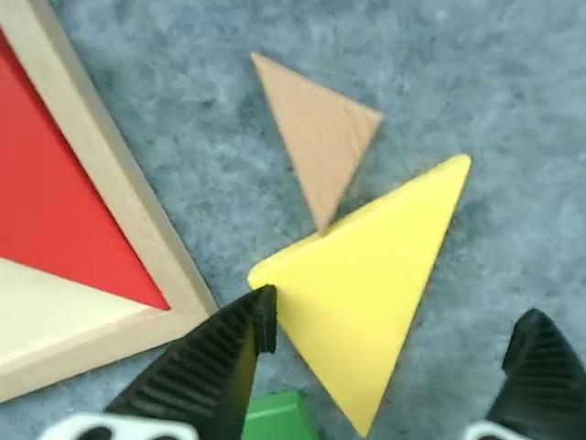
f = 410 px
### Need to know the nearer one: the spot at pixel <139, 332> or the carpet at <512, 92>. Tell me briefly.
The closer one is the carpet at <512, 92>.

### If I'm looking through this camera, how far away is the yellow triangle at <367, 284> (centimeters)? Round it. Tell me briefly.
I'd say 11 cm.

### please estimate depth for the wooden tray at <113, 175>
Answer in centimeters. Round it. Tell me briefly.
11 cm.

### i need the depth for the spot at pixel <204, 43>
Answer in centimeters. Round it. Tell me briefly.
10 cm from the camera.

